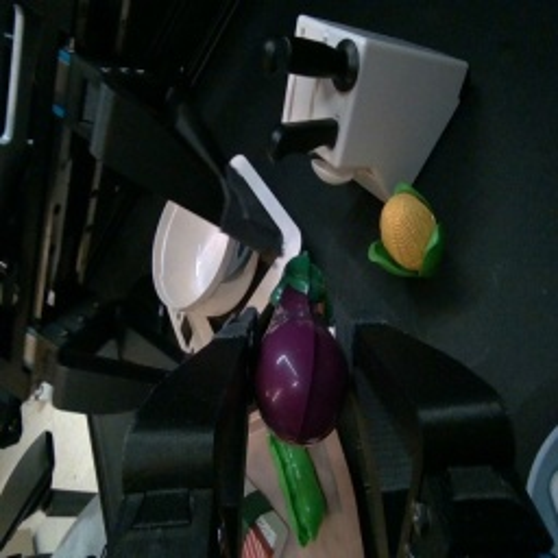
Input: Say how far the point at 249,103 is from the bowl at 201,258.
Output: About 19.0 centimetres.
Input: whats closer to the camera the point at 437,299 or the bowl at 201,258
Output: The point at 437,299.
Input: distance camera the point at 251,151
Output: About 46.2 centimetres.
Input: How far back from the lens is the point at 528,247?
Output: About 24.8 centimetres.
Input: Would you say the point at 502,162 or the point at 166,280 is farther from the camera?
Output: The point at 166,280.
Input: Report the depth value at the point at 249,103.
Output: About 49.3 centimetres.
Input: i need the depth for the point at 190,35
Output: About 56.3 centimetres.
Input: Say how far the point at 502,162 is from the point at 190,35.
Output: About 49.5 centimetres.
